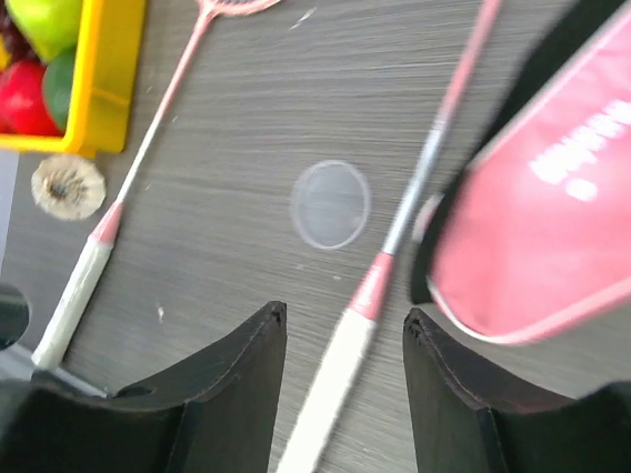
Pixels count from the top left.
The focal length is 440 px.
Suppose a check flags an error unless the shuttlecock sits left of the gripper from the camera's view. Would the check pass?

Yes.

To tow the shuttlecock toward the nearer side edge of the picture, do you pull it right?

No.

